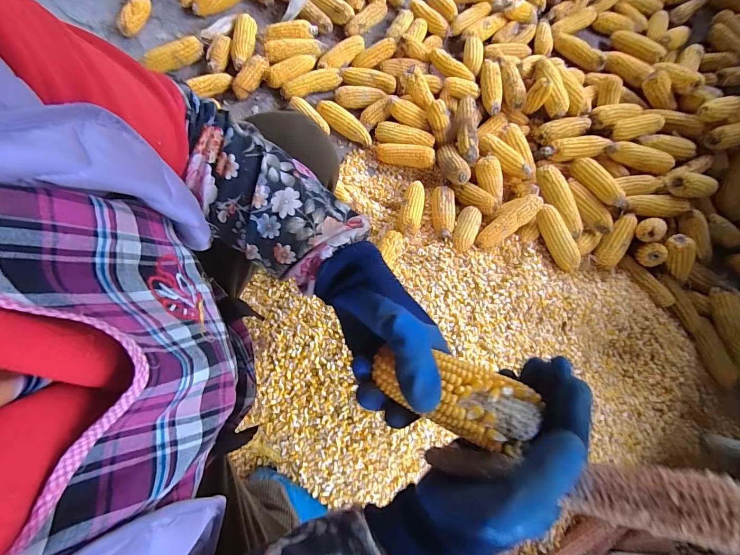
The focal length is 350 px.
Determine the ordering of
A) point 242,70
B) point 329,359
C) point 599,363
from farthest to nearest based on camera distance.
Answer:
1. point 242,70
2. point 599,363
3. point 329,359

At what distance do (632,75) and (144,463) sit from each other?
146.9cm

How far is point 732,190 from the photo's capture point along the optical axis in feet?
3.357

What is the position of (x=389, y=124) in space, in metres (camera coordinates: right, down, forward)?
(0.053, -0.421, 0.963)

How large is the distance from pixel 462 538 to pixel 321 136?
405 mm

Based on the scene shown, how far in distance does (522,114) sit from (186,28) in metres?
1.059

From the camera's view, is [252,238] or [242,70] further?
[242,70]

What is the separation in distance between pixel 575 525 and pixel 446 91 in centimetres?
111.4

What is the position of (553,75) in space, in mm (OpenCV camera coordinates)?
(498, -549, 952)

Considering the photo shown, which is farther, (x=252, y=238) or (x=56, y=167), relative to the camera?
(x=252, y=238)

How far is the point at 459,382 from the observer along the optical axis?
27.0 centimetres

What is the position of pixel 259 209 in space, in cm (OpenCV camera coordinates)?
(-9.7, -6.0, 30.6)

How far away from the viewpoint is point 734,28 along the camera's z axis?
116.8 centimetres

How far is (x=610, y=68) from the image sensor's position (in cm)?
109.7

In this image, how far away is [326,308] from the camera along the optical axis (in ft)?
2.383

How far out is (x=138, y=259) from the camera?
196 mm

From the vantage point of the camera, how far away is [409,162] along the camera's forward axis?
0.936 m

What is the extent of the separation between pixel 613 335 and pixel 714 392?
1.127ft

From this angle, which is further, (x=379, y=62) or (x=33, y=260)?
(x=379, y=62)

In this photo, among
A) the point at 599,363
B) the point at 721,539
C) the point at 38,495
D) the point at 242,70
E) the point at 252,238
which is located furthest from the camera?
the point at 242,70

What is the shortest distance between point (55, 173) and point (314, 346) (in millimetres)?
562

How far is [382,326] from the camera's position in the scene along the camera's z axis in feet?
0.928

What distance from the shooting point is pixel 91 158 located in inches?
6.48
